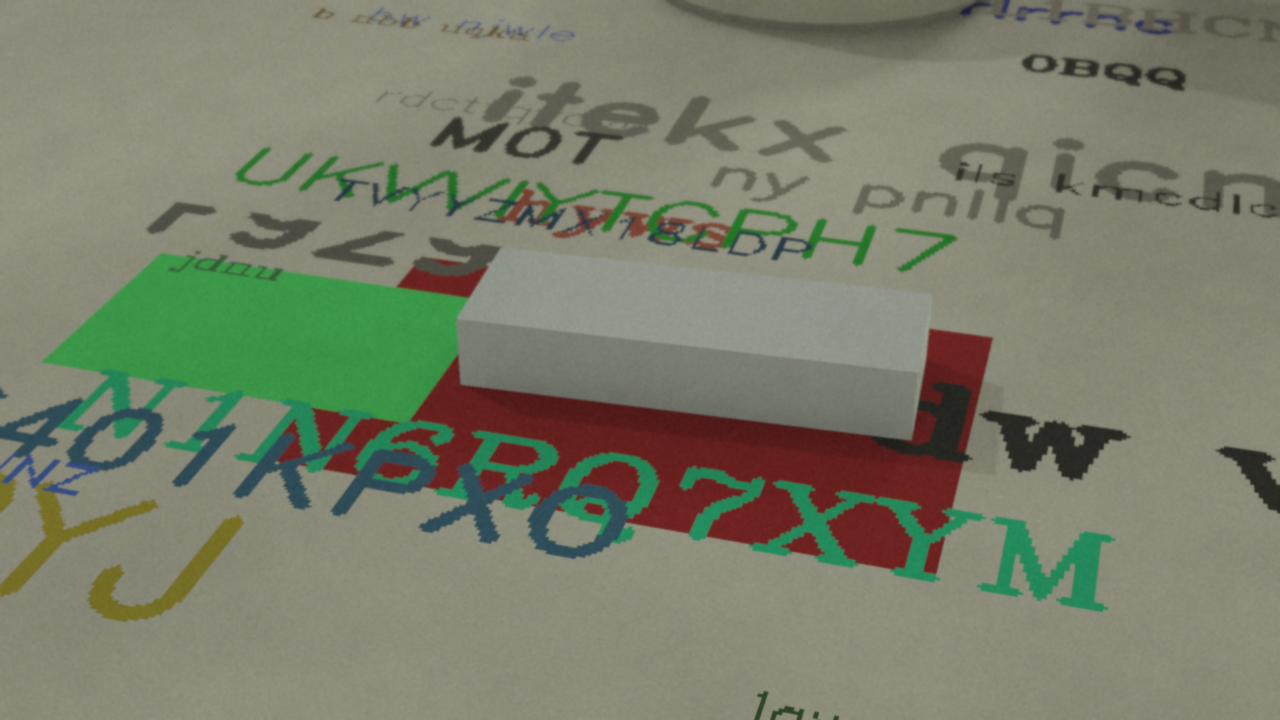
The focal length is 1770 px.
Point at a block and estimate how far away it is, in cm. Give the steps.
Pixel: (698, 341)
Edges: (457, 317), (923, 367)
Size in the image = sqrt((923 - 457)**2 + (367 - 317)**2) = 469 px
Real size ~ 8.8 cm
Depth = focal length * real size / size in the image = 1770 * 8.8 / 469 = 33.2 cm
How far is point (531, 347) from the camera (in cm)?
33.5
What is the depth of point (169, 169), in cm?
42.5
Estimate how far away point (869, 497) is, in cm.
31.1
